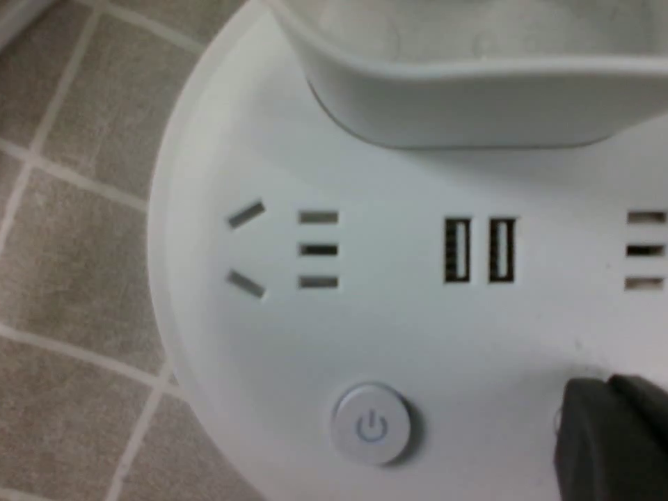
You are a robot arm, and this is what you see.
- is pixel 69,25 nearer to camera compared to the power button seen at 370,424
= No.
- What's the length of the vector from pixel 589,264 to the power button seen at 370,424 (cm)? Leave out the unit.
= 5.2
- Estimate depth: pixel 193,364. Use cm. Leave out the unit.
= 12.8
